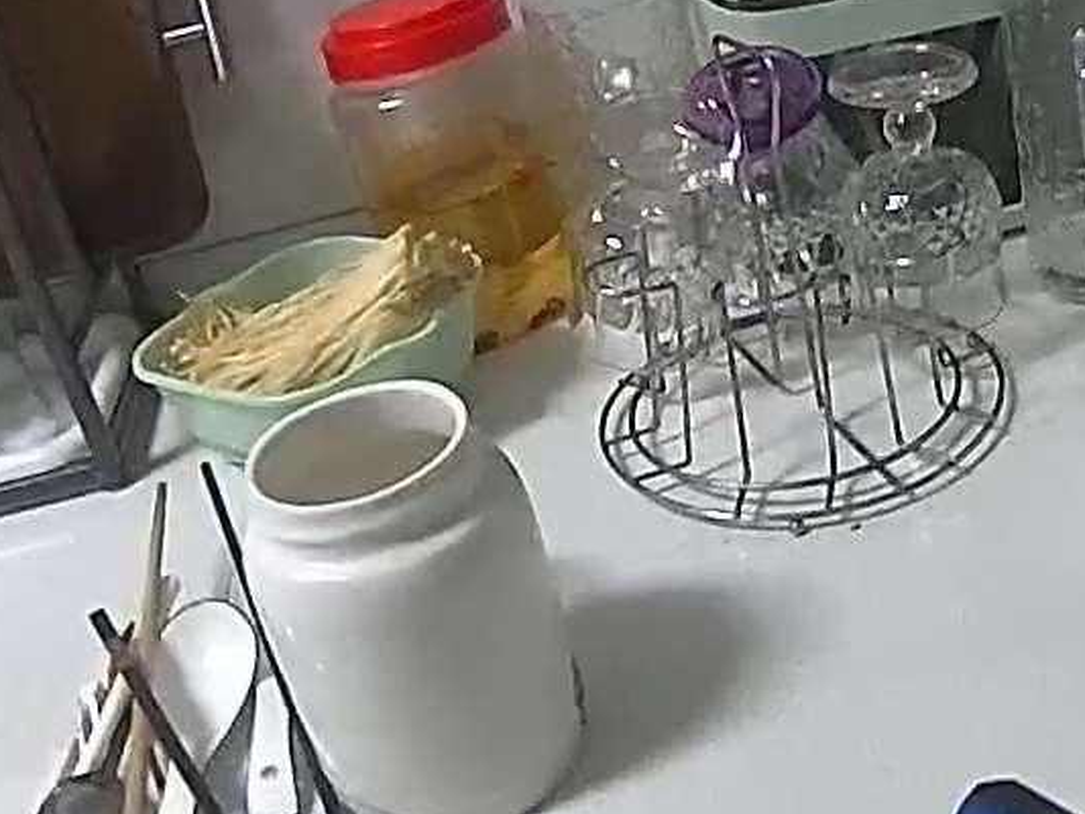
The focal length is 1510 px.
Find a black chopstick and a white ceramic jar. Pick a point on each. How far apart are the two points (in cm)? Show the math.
Black chopstick: pixel (121, 658), depth ≈ 54.2 cm
White ceramic jar: pixel (404, 585), depth ≈ 41.7 cm
Offset across the image ≈ 11.8 cm
Depth offset = 54.2 - 41.7 = 12.5 cm
Total distance = √(offset across the image² + depth offset²) = √(11.8² + 12.5²) = 17.2 cm
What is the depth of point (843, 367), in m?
0.641
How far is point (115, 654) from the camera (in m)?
0.542
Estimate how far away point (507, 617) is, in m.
0.437
